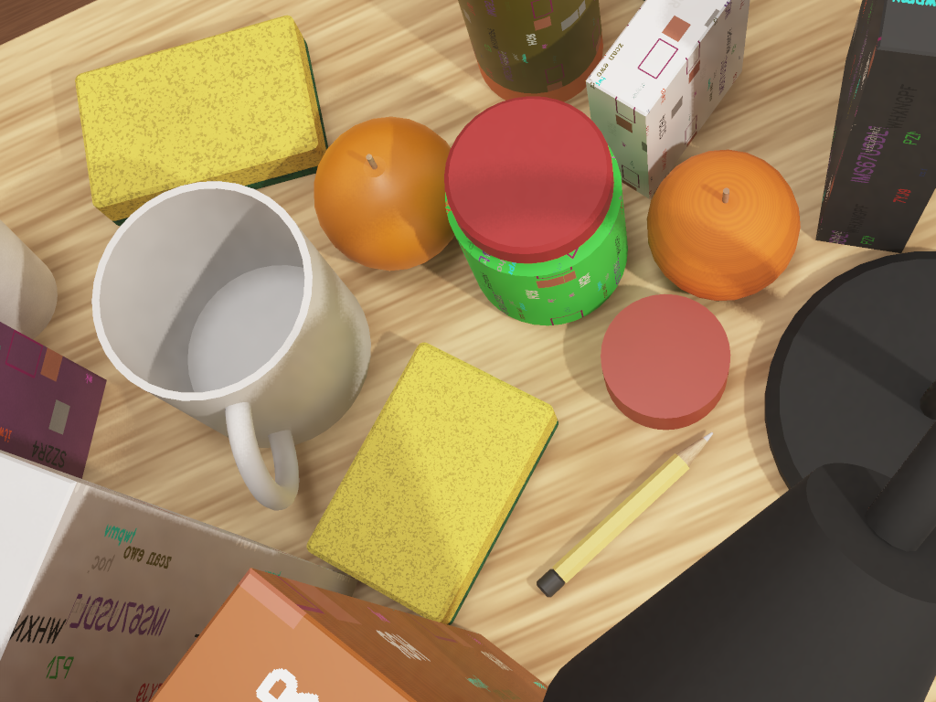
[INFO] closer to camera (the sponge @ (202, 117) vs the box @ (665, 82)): the box
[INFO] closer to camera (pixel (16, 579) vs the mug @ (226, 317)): pixel (16, 579)
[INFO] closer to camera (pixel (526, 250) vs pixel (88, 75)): pixel (526, 250)
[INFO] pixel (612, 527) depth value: 524 mm
